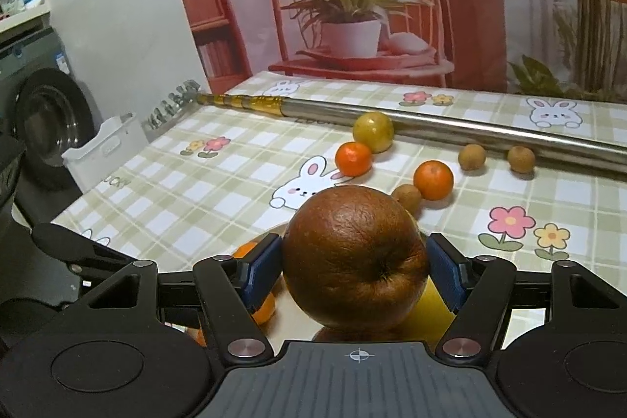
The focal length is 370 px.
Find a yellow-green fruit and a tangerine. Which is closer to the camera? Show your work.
Yellow-green fruit: at (373, 129), depth ≈ 41.9 cm
Tangerine: at (433, 178), depth ≈ 33.8 cm
Compare the depths: 33.8 < 41.9
Answer: tangerine
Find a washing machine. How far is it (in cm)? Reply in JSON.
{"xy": [54, 116], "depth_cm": 123.3}
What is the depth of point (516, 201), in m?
0.328
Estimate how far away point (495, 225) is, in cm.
30.9
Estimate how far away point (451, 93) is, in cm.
54.7
